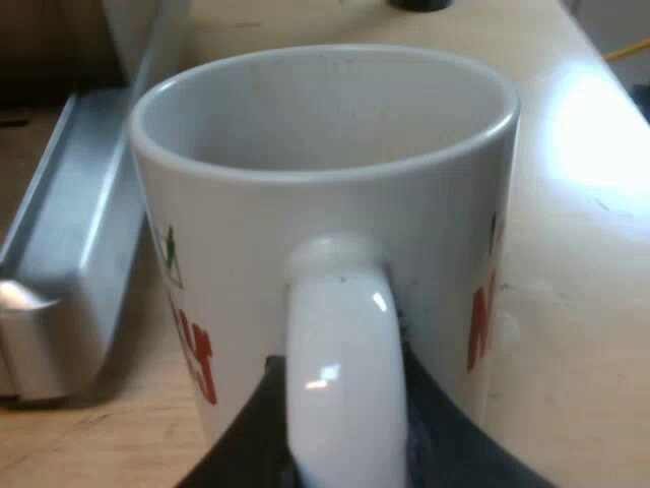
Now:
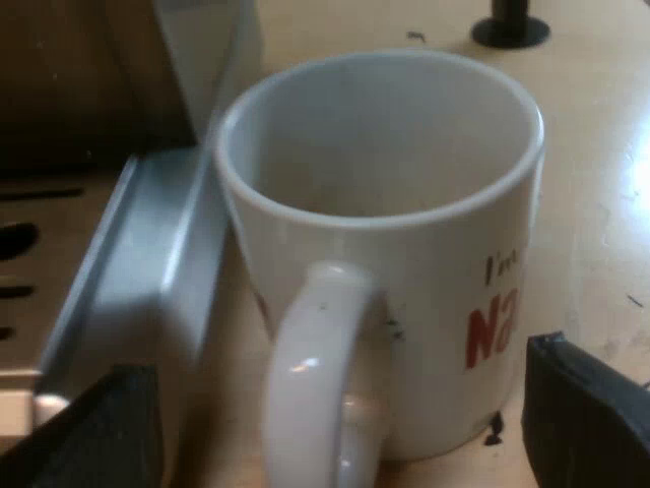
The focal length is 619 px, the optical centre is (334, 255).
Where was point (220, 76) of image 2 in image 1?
[150, 25]
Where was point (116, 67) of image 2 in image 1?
[55, 14]
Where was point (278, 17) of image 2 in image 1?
out of view
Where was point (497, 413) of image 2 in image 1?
hidden
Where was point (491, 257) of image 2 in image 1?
moved
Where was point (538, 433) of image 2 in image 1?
on the gripper
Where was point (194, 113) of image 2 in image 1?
[126, 57]
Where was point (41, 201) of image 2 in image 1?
out of view
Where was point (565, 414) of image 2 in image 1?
on the gripper
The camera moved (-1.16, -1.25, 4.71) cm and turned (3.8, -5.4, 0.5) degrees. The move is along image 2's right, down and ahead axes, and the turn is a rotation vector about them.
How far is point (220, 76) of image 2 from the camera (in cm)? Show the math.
In image 1: (150, 25)
Lens distortion: small
Without the rotation = (150, 25) rotated by (-3.8, 5.4, -0.5) degrees = (213, 77)
Disparity in x = 213 − 220 = -7 px, too small to triangulate
Depth ≈ 27.9 cm
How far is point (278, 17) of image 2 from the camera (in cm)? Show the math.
In image 1: out of view, so can't triangulate
Depth ≈ 46.3 cm
